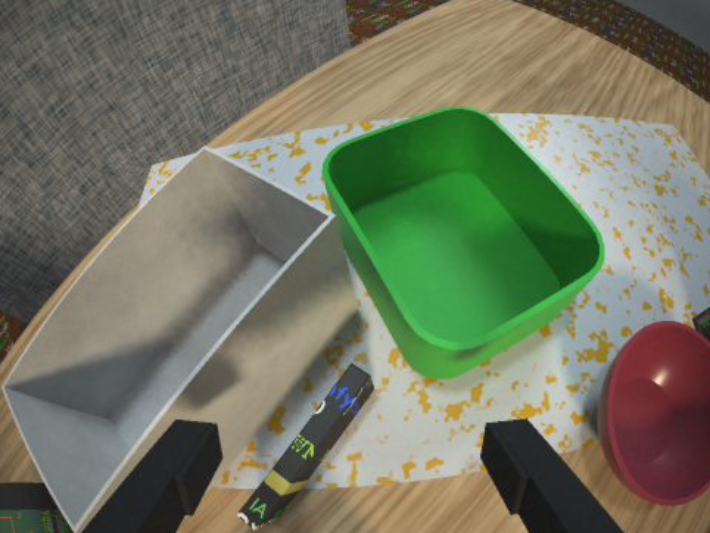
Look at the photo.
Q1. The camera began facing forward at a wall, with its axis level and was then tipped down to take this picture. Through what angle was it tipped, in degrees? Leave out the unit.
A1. 60

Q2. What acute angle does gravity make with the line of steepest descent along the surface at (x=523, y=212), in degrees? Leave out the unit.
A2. 0

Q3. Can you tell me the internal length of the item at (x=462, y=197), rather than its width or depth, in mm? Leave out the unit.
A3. 119

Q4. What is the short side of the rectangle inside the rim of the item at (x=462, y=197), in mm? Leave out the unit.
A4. 99

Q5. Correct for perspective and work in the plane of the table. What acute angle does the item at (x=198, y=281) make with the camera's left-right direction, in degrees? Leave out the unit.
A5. 52

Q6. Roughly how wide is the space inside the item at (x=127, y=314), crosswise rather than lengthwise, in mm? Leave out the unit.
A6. 77

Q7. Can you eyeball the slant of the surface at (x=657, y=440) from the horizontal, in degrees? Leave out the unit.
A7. 0

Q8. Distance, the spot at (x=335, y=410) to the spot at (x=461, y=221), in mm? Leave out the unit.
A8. 136

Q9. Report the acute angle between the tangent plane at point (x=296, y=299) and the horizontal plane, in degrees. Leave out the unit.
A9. 90

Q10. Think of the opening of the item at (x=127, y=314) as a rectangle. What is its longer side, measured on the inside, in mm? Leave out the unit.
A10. 147

